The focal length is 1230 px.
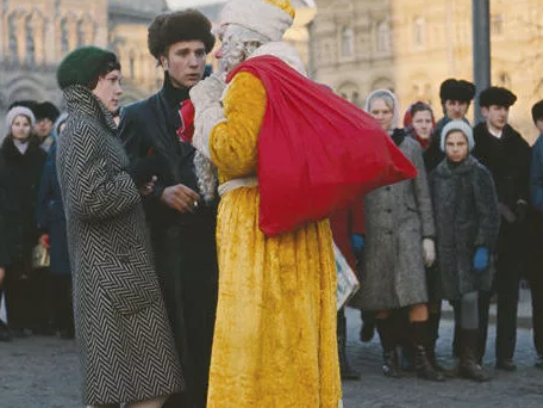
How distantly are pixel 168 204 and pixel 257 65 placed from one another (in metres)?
0.80

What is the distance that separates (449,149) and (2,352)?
14.8ft

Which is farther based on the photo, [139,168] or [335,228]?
[335,228]

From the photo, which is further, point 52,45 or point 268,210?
point 52,45

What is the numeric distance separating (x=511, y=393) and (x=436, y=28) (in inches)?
2034

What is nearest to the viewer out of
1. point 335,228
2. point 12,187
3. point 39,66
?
point 335,228

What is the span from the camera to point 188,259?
5.12 metres

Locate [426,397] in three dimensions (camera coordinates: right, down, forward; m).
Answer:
(1.05, 1.30, 8.31)

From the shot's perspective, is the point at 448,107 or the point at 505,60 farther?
the point at 505,60

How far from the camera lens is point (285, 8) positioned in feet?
15.8

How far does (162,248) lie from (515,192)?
207 inches

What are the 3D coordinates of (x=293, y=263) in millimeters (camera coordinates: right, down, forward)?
(81, 218, 4541)

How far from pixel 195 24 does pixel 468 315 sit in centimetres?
451

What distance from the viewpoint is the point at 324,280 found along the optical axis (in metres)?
4.67

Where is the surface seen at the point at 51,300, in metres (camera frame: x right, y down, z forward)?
(-2.26, 0.99, 12.59)

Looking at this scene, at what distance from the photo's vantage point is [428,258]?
9099 millimetres

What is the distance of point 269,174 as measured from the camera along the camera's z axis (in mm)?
4415

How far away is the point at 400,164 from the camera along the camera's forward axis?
14.9 feet

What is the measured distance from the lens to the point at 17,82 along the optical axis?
73.8 m

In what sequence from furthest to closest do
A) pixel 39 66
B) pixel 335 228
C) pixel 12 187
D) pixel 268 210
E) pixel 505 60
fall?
pixel 39 66
pixel 505 60
pixel 12 187
pixel 335 228
pixel 268 210

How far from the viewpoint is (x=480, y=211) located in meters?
9.02

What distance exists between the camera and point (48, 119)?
12936mm

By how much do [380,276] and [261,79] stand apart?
4823 mm
